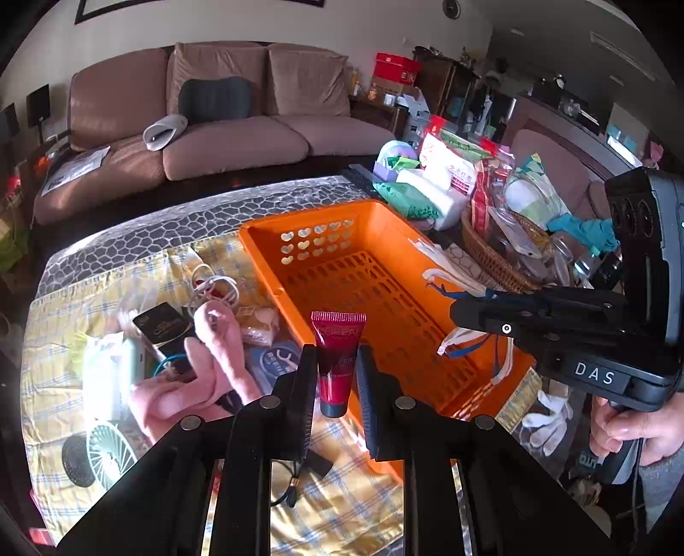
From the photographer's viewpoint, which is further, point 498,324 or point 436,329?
point 436,329

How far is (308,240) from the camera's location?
376 millimetres

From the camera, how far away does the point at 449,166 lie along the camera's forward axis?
57.8 cm

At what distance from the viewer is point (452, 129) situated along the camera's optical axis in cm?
64.3

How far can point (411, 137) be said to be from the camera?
1.78 m

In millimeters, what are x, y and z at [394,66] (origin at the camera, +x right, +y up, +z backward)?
(479, 1777, -1556)

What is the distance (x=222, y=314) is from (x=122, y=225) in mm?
416

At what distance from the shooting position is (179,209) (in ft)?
1.59

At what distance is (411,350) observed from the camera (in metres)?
0.32

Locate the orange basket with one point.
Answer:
(274,257)

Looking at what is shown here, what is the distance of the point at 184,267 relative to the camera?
36.1 centimetres

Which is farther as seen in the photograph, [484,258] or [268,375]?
[484,258]

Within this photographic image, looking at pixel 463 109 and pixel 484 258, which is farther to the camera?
pixel 463 109

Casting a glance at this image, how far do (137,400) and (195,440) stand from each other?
0.14 m

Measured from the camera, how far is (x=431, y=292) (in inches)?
14.29

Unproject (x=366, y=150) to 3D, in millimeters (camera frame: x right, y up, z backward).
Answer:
(163, 720, -1283)

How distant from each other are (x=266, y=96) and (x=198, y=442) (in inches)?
65.36

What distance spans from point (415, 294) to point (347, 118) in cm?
149.2

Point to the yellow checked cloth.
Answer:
[56,377]
